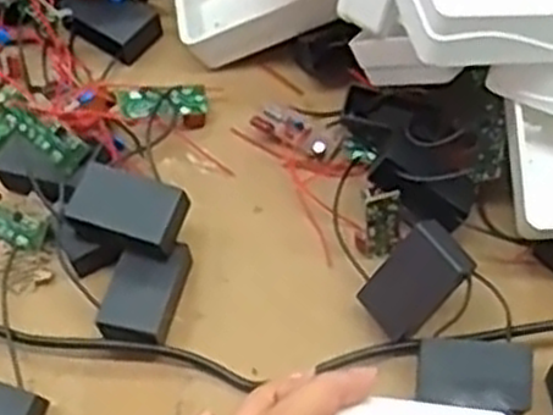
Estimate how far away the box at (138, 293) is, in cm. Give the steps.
Edges: (179, 242), (143, 343)
Physical size ≈ 4.9 cm
Apparent size = √((179 − 143)² + (343 − 242)²) = 107 px
Focal length ≈ 930 px
Distance from the camera = focal length × physical size ÷ apparent size = 930 × 4.9 ÷ 107 = 42.6 cm
